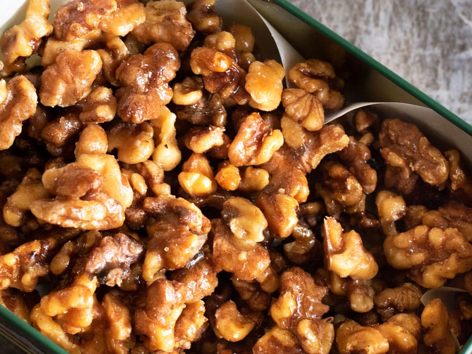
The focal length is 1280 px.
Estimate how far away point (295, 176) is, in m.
0.393
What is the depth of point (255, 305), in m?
0.390
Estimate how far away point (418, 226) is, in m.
0.394
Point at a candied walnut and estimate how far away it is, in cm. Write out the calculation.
Pixel: (85, 195)
Edge pixels: (31, 204), (130, 186)
Apparent size = √((130 − 31)² + (204 − 186)²) = 101 px
Real size ≈ 2.9 cm
Depth = focal length × real size ÷ apparent size = 1280 × 2.9 ÷ 101 = 36.8 cm
